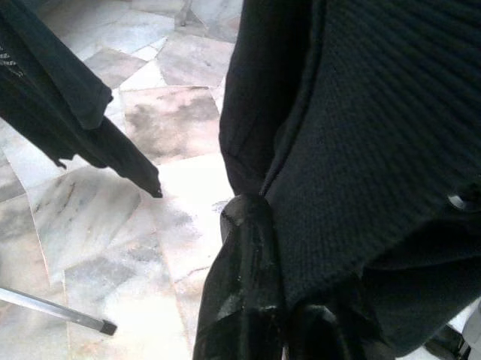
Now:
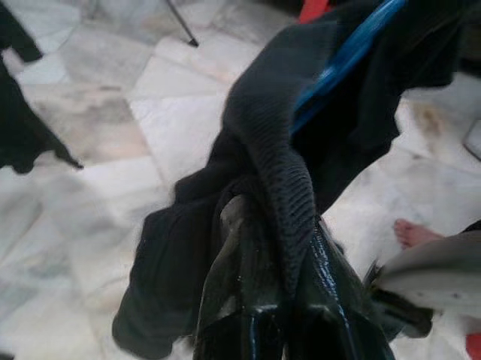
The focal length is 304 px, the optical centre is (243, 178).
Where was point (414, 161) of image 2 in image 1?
out of view
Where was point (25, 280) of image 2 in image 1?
[126, 261]
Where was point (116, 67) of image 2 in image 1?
[203, 67]
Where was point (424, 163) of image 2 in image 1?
out of view
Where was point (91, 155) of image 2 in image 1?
[180, 150]
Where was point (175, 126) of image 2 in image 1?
hidden
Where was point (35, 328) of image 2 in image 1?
[133, 304]
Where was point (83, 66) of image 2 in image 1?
[175, 69]
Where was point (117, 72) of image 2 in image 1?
[204, 72]
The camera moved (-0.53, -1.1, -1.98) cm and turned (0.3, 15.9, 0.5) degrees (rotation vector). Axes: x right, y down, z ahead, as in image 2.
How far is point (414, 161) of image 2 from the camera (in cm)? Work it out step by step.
In image 1: out of view, so can't triangulate
Depth ~ 100.1 cm
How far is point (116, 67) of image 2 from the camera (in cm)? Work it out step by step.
In image 1: (203, 67)
Lens distortion: small
Without the rotation = (203, 67) rotated by (-0.3, -15.9, -0.5) degrees = (111, 61)
Shift in y = 61 - 67 = -6 px, too small to triangulate
Depth ~ 106.0 cm
